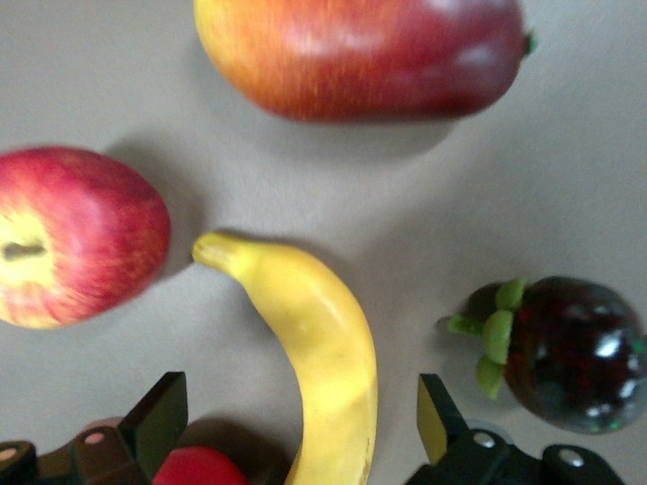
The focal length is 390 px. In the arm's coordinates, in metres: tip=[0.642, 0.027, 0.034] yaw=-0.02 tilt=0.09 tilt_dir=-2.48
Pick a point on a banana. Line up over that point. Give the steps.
Banana: pixel (310, 310)
Spot straight below the gripper: (303, 388)
Offset right in the picture ≈ 0.004 m
Offset up in the picture ≈ 0.035 m
Picture right, in the arm's axes = (cos(yaw), sin(yaw)) = (cos(-0.02), sin(-0.02)) = (1.000, -0.020)
Picture up, in the arm's axes = (-sin(yaw), cos(yaw)) = (0.020, 1.000)
Move = offset right · picture right + offset up · picture up = 0.004 · (1.000, -0.020) + 0.035 · (0.020, 1.000) = (0.005, 0.035) m
Target = tip + move = (0.642, 0.027) + (0.005, 0.035) = (0.647, 0.062) m
Distance to move = √(0.005² + 0.035²) = 0.035 m
Already lined up (within 0.02 m)? 0.035 ≥ 0.02, so no
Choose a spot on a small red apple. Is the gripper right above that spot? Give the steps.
Small red apple: pixel (194, 465)
Spot straight below the gripper: (303, 388)
Offset right in the picture ≈ -0.052 m
Offset up in the picture ≈ -0.040 m
Picture right, in the arm's axes = (cos(yaw), sin(yaw)) = (cos(-0.02), sin(-0.02)) = (1.000, -0.020)
Picture up, in the arm's axes = (-sin(yaw), cos(yaw)) = (0.020, 1.000)
Move = offset right · picture right + offset up · picture up = -0.052 · (1.000, -0.020) + (-0.040) · (0.020, 1.000) = (-0.053, -0.039) m
Target = tip + move = (0.642, 0.027) + (-0.053, -0.039) = (0.589, -0.012) m
Distance to move = √((-0.053)² + (-0.039)²) = 0.066 m
Lined up (within 0.02 m)? 0.066 ≥ 0.02, so no
